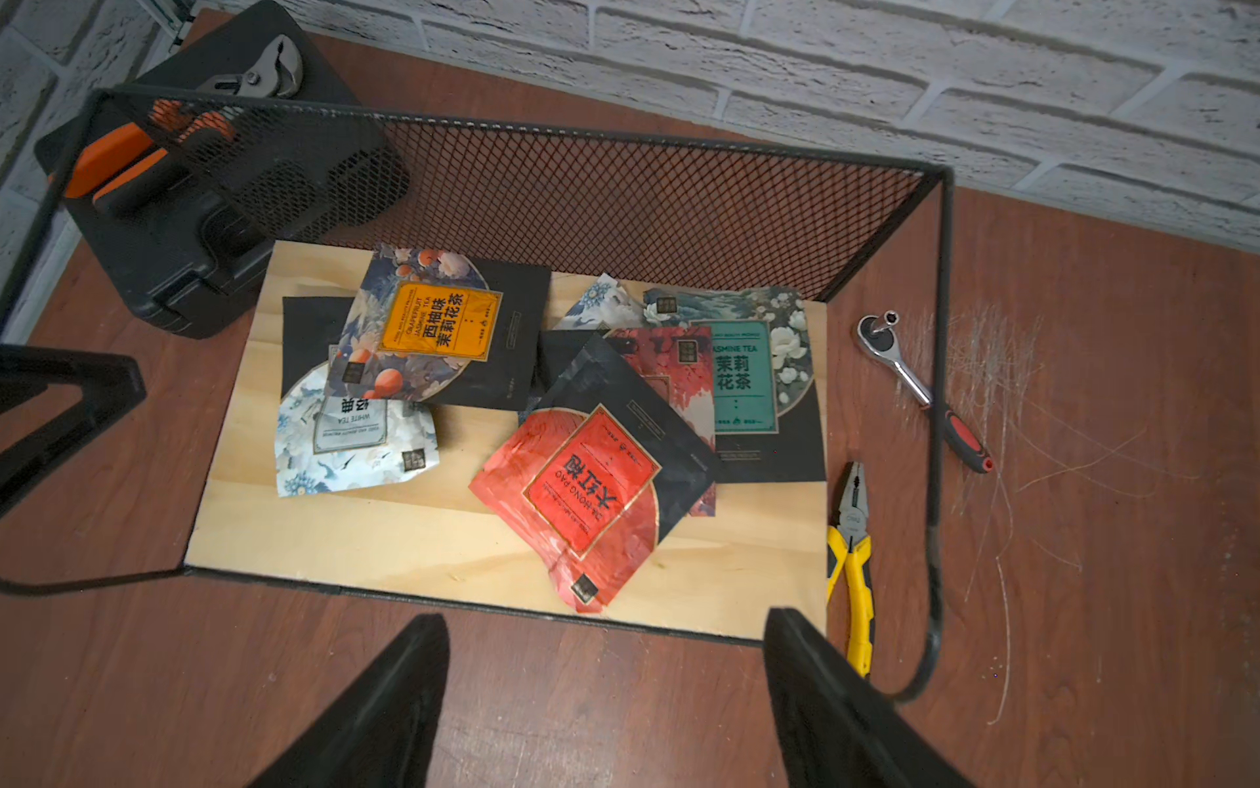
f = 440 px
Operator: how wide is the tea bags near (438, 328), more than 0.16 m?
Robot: No.
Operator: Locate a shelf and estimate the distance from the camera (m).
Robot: (340, 532), 0.207 m
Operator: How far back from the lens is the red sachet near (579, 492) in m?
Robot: About 0.200 m.
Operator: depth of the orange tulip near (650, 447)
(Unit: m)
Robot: The camera can't see the orange tulip from here.
